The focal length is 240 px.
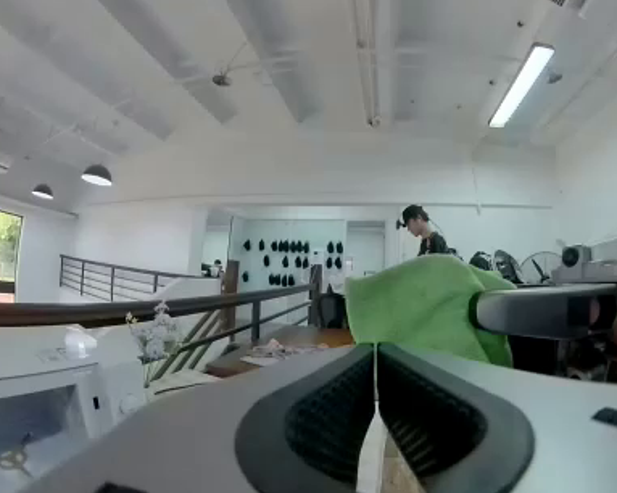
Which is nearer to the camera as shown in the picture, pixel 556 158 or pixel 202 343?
pixel 202 343

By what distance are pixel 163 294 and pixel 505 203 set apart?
4633 mm

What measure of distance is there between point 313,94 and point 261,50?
96.6 cm

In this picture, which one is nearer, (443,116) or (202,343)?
(202,343)

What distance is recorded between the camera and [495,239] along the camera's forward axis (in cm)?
280.9

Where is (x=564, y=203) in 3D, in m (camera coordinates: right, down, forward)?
(3.781, -0.590, 2.332)

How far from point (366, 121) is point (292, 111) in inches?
44.35

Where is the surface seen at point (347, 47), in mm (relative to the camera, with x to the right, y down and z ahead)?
(314, -2204, 2190)

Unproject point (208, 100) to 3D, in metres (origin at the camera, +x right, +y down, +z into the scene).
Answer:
(-1.622, -2.159, 3.383)

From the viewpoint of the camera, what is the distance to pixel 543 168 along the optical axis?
8.331 ft

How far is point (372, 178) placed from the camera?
3321 millimetres

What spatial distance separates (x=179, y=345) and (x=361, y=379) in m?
0.64

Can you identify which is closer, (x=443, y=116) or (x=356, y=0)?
(x=356, y=0)

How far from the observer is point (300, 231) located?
5.48 metres

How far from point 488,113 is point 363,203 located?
2.27 metres

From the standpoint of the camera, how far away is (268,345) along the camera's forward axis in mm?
1393

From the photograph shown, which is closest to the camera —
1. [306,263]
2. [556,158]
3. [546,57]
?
[546,57]

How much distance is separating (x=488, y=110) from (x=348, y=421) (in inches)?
151.57

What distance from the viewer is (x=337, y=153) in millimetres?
3496

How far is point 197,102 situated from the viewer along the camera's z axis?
331.9 centimetres

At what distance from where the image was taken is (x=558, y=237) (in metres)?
2.47

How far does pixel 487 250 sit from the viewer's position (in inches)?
111.99

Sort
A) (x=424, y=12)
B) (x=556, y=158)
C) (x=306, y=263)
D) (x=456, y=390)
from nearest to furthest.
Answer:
(x=456, y=390), (x=424, y=12), (x=556, y=158), (x=306, y=263)
